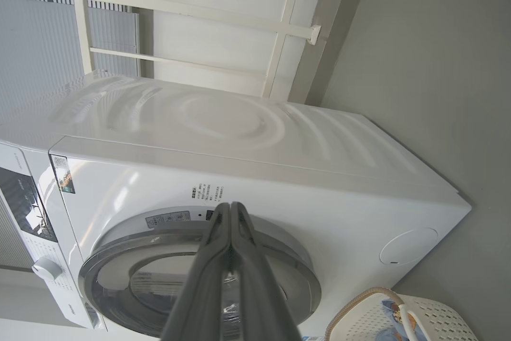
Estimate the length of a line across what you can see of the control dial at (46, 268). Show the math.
Real size ≈ 5.3 cm
Opposite edges: (38, 259), (56, 278)
Size in pixels = √((56 − 38)² + (278 − 259)²) = 26 px
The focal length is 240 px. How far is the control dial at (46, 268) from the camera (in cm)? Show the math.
Distance from the camera = focal length × real size / size in pixels = 240 × 5.3 / 26 = 48.9 cm
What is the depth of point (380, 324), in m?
0.496
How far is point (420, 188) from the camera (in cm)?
37.9
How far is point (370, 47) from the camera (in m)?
0.733
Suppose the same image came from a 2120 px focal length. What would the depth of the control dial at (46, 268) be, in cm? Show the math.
Distance from the camera = focal length × real size / size in pixels = 2120 × 5.3 / 26 = 432.2 cm
